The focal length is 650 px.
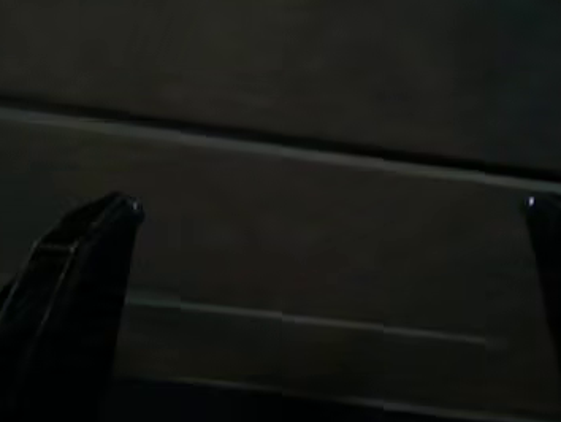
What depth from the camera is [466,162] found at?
13.84 inches

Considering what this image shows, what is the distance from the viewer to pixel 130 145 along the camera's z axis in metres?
0.367

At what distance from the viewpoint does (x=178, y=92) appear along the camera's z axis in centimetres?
32.6

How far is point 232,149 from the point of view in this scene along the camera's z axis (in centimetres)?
36.2

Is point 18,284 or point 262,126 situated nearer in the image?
point 18,284

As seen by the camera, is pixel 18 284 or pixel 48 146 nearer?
pixel 18 284

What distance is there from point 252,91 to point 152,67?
1.99 inches

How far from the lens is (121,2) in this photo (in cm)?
28.2

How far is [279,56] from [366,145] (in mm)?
77

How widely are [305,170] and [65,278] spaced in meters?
0.292

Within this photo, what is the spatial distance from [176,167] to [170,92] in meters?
0.065

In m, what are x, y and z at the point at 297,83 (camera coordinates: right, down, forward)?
(0.008, -0.063, 0.311)

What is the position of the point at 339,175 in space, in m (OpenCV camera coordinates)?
(0.034, -0.021, 0.373)

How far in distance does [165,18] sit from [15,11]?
72mm

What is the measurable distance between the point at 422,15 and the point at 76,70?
17.2 cm

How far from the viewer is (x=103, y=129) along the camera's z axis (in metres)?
0.357

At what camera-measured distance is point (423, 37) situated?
27.8cm

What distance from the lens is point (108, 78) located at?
1.059 ft

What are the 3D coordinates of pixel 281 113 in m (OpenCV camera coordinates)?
(0.000, -0.051, 0.331)

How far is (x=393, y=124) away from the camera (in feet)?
1.082
